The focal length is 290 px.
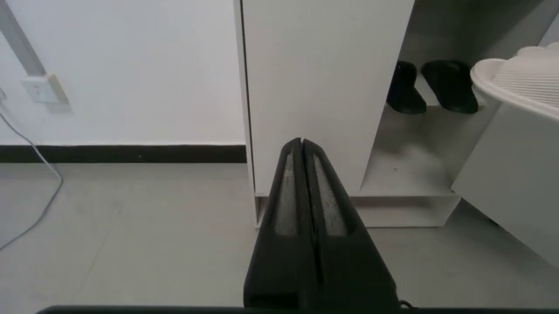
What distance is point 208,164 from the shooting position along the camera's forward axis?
1022 millimetres

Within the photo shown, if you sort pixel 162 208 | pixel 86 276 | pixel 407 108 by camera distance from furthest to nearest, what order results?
pixel 162 208 → pixel 86 276 → pixel 407 108

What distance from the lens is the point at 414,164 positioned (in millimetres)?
823

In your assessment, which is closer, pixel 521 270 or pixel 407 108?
pixel 407 108

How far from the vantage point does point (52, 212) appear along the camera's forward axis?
864mm

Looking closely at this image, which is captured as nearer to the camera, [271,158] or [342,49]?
[342,49]

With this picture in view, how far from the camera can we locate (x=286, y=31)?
0.46 meters

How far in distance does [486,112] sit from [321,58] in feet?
1.40

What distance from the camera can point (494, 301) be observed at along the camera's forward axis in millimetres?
670

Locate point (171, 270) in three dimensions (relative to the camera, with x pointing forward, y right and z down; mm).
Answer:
(736, -274, 286)

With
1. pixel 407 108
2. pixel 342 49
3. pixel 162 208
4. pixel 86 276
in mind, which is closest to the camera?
pixel 342 49

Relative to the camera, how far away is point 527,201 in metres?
0.60

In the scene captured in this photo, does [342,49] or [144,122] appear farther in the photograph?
[144,122]

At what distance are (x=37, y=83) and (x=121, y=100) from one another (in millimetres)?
216

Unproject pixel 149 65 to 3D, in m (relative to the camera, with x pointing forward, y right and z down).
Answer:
(0.803, -0.361, -0.271)

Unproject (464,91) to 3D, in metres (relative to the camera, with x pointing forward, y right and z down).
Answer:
(0.651, 0.434, -0.163)

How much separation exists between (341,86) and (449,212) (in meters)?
0.53

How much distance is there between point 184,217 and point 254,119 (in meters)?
0.45

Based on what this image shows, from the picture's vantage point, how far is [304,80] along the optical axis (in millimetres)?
521

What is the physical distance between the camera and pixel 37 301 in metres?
0.68

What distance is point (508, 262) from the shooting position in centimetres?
77.1

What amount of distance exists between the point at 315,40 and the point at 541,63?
0.977ft

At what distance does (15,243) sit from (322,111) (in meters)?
0.91
